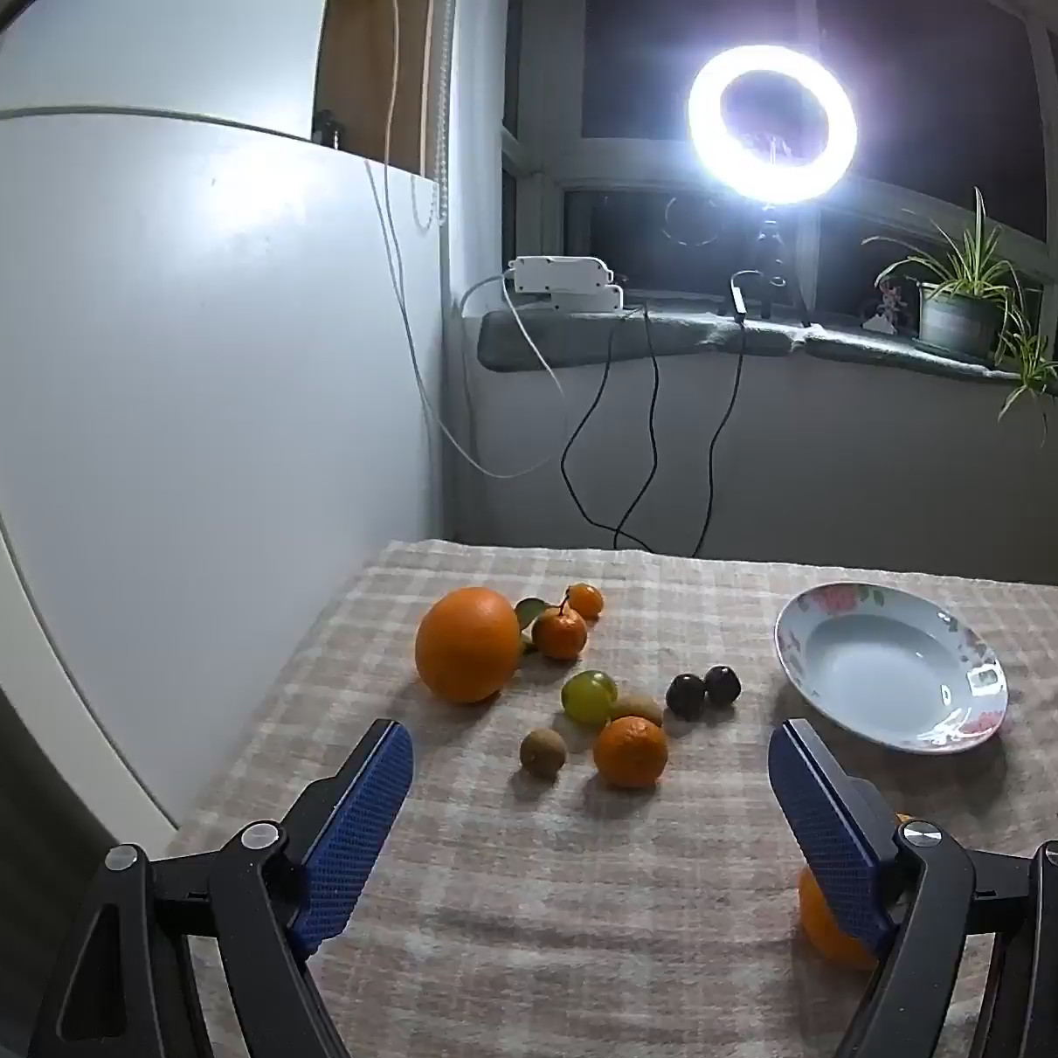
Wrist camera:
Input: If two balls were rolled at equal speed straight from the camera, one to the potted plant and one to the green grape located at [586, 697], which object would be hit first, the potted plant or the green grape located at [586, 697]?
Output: the green grape
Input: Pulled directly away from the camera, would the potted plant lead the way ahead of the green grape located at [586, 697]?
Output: yes
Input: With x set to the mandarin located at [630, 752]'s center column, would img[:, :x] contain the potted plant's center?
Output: no
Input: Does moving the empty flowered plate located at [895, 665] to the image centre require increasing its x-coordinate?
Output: no
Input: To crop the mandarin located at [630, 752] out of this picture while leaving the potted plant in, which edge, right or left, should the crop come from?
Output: left
